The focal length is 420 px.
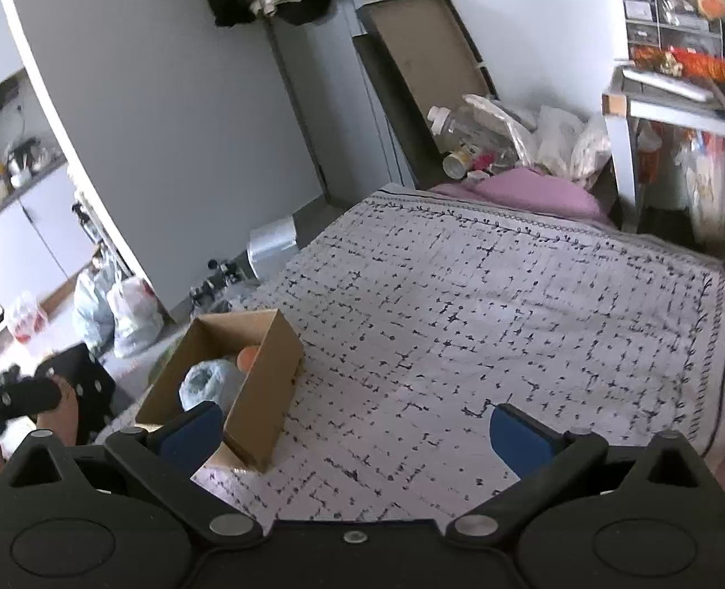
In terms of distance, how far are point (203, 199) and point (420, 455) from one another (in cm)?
140.1

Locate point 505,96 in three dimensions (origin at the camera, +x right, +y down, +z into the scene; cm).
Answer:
(40.8, -56.3, 104.2)

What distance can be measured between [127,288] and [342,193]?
1018mm

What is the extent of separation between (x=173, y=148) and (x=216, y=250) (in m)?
0.46

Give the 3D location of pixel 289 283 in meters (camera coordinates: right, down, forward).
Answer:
(-0.128, -0.019, 0.724)

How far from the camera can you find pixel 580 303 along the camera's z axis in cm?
49.6

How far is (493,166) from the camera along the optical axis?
869 mm

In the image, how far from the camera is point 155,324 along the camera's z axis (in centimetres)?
148.9

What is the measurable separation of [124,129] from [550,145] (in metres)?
1.31

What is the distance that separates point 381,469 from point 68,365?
1.26m

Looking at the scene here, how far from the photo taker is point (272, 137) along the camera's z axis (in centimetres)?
164.7

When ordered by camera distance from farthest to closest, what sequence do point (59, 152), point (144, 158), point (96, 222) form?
point (59, 152)
point (96, 222)
point (144, 158)

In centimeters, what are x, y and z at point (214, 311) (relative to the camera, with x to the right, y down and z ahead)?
(-50.6, 5.6, 136.7)

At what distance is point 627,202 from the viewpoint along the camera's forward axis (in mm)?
713

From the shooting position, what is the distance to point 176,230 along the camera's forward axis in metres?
1.46

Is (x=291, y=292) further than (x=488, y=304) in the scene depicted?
Yes

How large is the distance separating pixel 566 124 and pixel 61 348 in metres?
2.25

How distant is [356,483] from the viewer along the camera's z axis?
1.320ft

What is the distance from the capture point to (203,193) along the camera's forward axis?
1.51 meters

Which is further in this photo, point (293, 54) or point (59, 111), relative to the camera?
point (293, 54)

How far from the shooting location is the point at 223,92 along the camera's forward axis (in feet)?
4.66

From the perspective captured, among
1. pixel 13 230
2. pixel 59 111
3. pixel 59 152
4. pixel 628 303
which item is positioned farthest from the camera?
pixel 59 152

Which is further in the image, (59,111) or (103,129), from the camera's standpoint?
(103,129)
